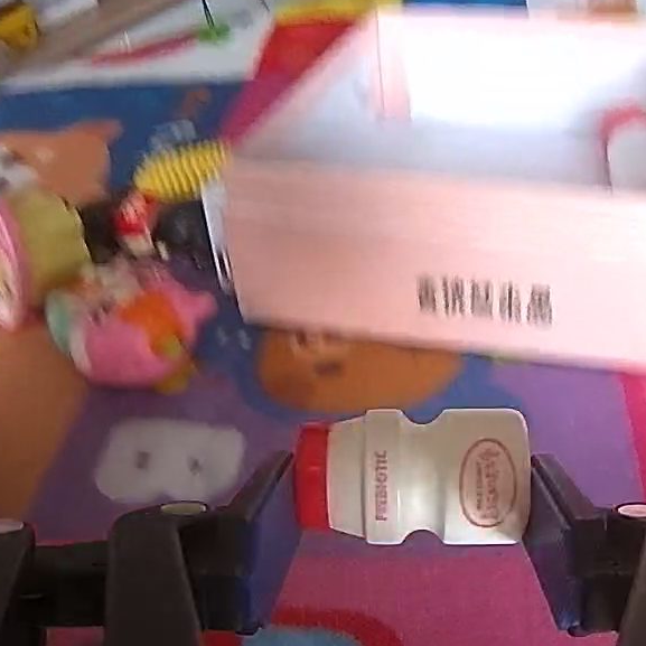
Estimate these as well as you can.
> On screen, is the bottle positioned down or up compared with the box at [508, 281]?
down
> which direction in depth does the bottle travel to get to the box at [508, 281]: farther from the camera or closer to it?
farther
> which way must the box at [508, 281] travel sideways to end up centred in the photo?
left
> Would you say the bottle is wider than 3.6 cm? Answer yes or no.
no
